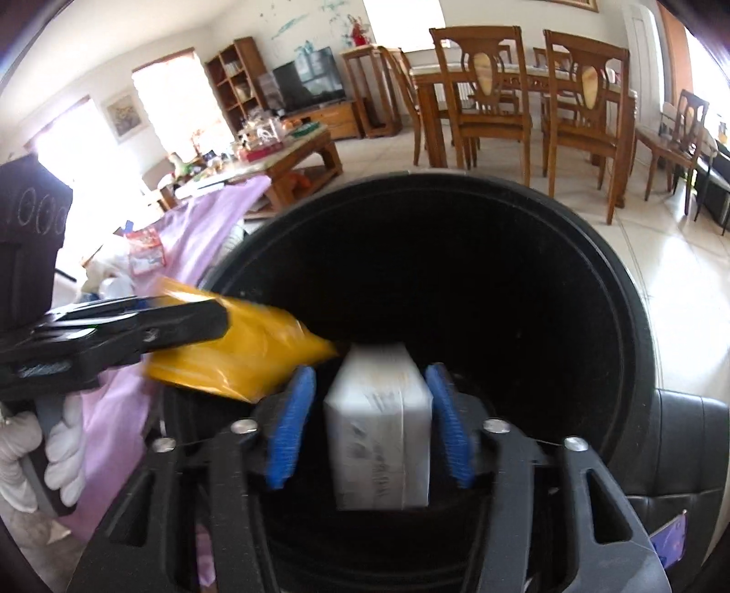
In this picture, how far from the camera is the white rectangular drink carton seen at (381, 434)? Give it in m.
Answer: 0.097 metres.
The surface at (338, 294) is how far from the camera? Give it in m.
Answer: 0.249 metres.
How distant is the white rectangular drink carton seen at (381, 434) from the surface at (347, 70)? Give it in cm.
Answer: 344.2 centimetres.
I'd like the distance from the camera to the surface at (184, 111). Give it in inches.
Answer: 106.1 inches.
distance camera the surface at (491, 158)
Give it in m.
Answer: 1.844 metres.
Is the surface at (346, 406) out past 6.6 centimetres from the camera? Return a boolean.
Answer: True
